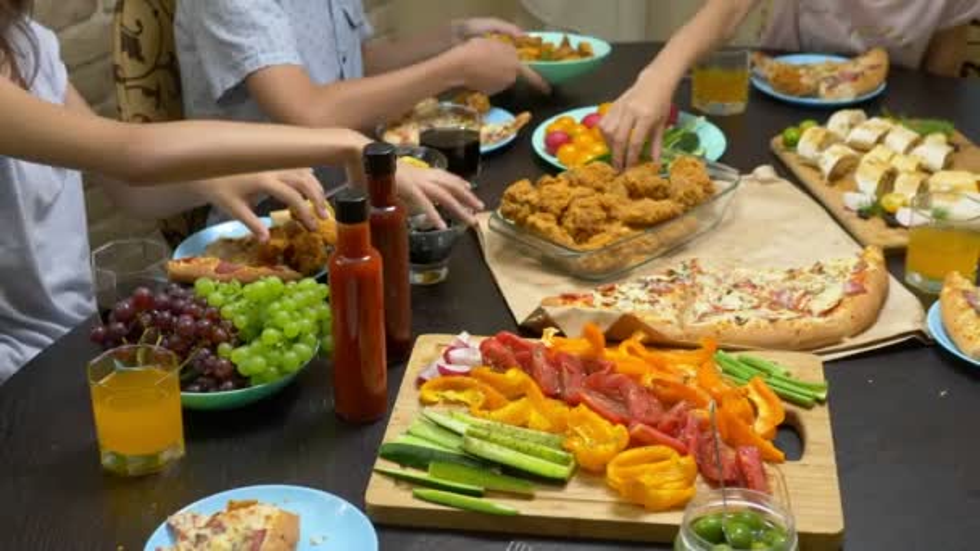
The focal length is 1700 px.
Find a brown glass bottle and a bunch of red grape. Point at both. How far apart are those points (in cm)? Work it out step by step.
Brown glass bottle: pixel (390, 245), depth ≈ 153.6 cm
Bunch of red grape: pixel (176, 334), depth ≈ 149.2 cm
Offset across the image ≈ 20.1 cm
Depth offset = 153.6 - 149.2 = 4.4 cm
Distance = √(offset across the image² + depth offset²) = √(20.1² + 4.4²) = 20.6 cm
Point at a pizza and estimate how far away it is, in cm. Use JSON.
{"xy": [748, 302], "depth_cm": 166.1}
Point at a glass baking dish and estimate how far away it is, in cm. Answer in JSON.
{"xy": [629, 244], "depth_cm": 175.5}
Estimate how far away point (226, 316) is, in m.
1.523
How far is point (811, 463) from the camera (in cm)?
142.1
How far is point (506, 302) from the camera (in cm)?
171.0
